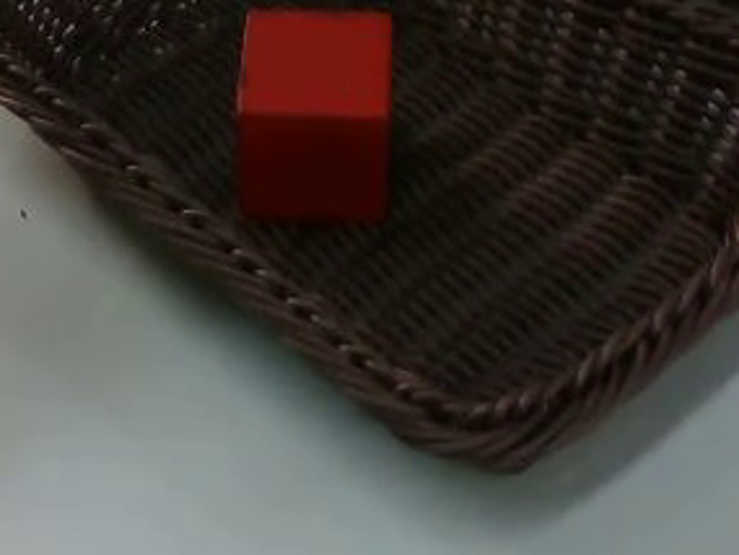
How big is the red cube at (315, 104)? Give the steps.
Real size ≈ 6.8 cm
Edges: (315, 11), (315, 219)
Apparent size = 219 - 11 = 208 px
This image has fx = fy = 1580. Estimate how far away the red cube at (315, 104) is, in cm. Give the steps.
Distance = focal length × real size / apparent size = 1580 × 6.8 / 208 = 51.7 cm
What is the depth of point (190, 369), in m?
0.506
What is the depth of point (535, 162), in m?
0.545
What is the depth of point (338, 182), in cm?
51.0
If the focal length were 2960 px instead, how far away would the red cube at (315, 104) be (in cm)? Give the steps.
Distance = focal length × real size / apparent size = 2960 × 6.8 / 208 = 96.8 cm
